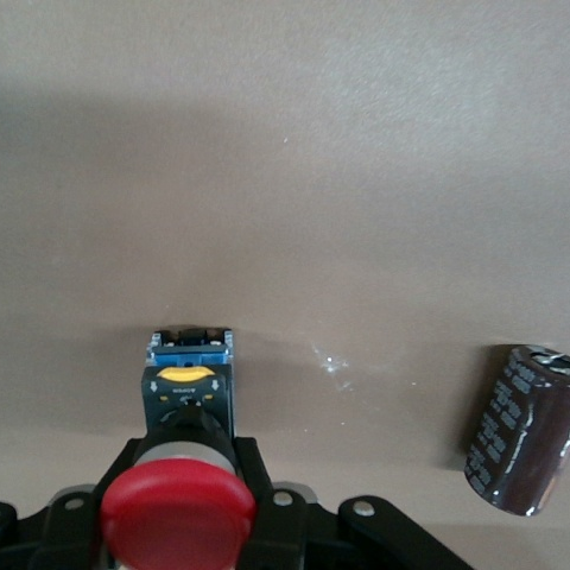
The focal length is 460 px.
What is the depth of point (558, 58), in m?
0.143
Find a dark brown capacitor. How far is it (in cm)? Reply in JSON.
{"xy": [527, 428], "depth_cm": 16.6}
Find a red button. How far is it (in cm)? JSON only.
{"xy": [178, 512], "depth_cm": 10.1}
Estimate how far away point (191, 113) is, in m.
0.146
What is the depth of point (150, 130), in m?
0.147
